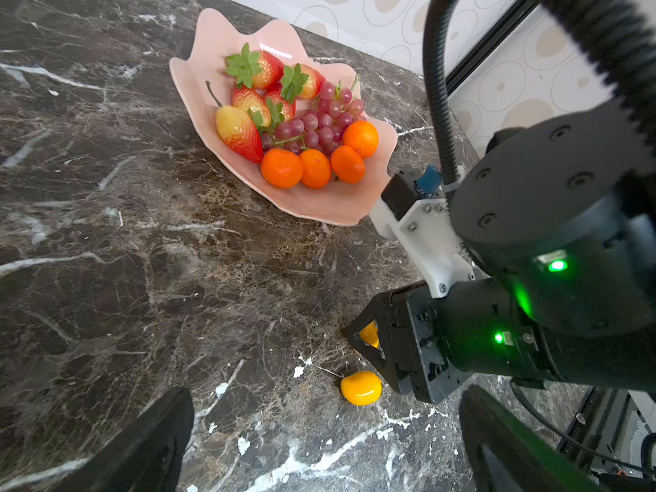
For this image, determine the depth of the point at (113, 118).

24.3 centimeters

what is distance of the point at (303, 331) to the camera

25.5 centimeters

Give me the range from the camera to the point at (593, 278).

9.0 centimeters

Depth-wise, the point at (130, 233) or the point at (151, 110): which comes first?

the point at (130, 233)

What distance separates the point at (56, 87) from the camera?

22.9 centimeters

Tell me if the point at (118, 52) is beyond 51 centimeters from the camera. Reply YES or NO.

NO

